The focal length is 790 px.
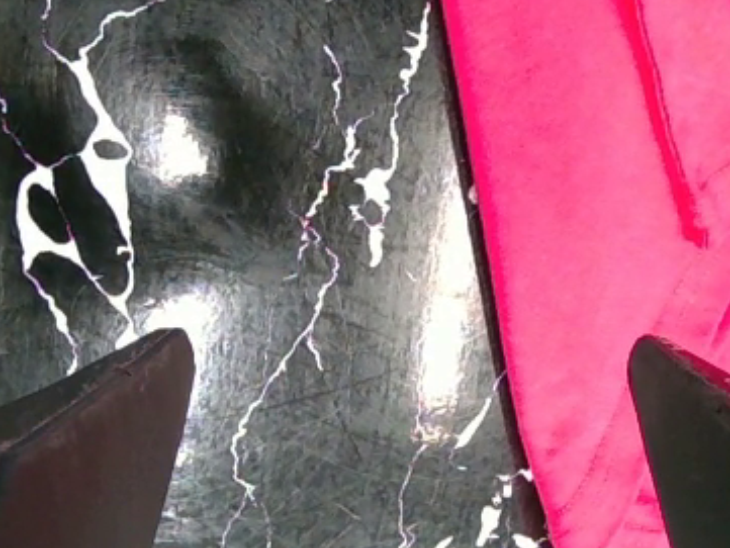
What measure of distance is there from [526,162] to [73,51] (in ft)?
0.38

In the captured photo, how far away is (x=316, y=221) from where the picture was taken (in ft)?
0.67

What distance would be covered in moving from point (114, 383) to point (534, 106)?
0.456 ft

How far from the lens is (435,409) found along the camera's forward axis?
236mm

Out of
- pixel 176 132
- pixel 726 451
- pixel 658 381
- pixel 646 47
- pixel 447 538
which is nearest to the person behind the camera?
pixel 726 451

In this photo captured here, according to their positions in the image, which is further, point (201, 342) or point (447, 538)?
point (447, 538)

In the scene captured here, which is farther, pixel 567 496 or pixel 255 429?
pixel 567 496

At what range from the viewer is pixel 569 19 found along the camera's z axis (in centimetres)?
20.6

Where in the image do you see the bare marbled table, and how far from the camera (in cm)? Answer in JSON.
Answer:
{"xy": [176, 65], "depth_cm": 18.1}

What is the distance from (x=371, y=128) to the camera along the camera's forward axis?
0.664 feet

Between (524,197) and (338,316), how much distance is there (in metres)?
0.06

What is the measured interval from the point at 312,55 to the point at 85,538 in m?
0.12

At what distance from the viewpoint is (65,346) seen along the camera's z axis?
0.19 metres

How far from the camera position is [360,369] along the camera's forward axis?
0.22 meters

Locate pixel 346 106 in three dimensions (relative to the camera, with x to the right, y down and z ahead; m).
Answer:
(-0.004, -0.042, 0.199)

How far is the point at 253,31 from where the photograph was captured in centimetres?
18.5

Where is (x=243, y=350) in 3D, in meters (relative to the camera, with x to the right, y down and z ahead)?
(-0.031, 0.020, 0.208)

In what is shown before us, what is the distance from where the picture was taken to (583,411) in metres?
0.25
